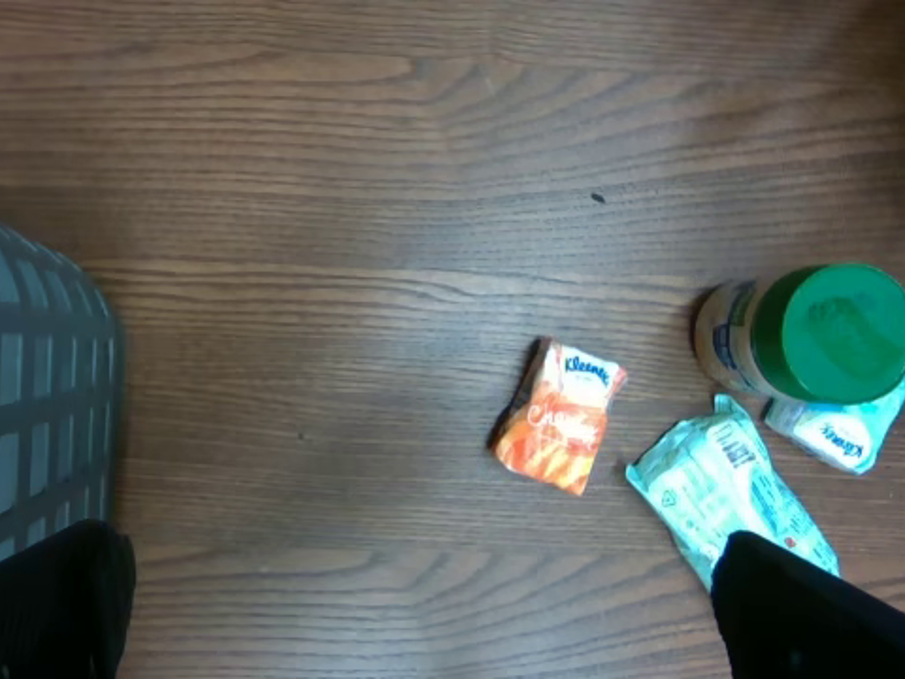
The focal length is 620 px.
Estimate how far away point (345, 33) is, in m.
0.35
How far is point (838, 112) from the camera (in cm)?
36.3
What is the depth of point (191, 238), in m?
0.35
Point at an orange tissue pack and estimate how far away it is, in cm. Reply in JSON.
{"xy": [553, 421], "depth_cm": 32.6}
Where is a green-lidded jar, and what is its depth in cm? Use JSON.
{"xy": [807, 332], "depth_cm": 27.7}
